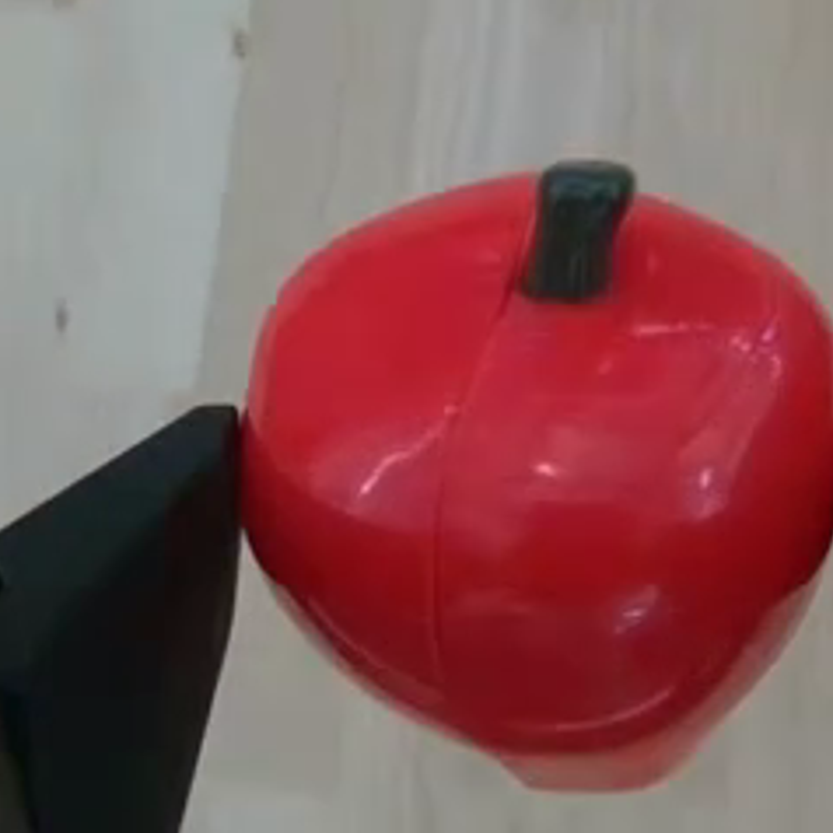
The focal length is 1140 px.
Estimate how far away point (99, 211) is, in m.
0.289
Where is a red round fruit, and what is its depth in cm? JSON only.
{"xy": [547, 474], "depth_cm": 8.6}
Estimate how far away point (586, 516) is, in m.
0.086
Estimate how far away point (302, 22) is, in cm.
29.3
